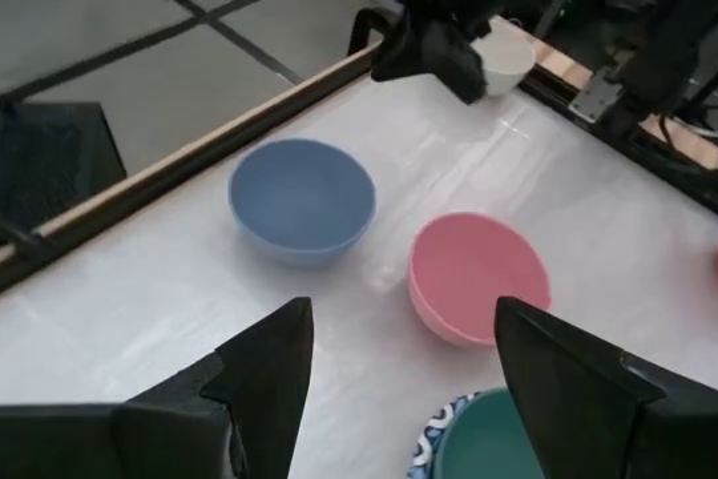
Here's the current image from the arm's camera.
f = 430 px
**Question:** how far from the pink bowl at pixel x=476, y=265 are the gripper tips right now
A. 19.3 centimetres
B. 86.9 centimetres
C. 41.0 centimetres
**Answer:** C.

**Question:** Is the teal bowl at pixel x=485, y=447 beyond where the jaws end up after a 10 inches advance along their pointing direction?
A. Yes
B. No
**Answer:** B.

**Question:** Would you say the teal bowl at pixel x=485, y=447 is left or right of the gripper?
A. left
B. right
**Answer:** B.

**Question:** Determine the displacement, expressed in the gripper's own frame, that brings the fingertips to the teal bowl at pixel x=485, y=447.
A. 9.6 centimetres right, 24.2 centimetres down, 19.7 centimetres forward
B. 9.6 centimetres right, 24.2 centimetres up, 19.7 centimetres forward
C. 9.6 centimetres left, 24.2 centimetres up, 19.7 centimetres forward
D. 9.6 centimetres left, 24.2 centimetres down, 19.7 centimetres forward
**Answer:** A.

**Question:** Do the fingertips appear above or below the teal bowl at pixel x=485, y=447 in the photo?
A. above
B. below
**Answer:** A.

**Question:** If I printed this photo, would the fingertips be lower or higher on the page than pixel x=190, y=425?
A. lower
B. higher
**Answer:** B.

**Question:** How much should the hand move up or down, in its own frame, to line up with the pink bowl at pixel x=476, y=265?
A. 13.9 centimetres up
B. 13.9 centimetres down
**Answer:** B.

